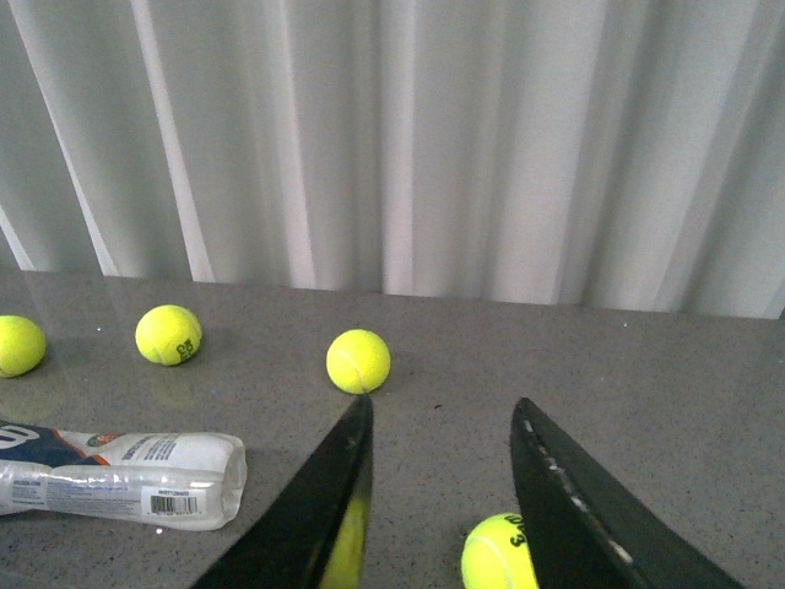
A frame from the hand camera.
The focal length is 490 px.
Give me the range from the camera to the tennis ball @ 358,355. Answer in mm.
Maybe 497 mm.
In this wrist-cam shot, is the tennis ball @ 358,355 on the left or the right side of the fingers?
I'm going with left.
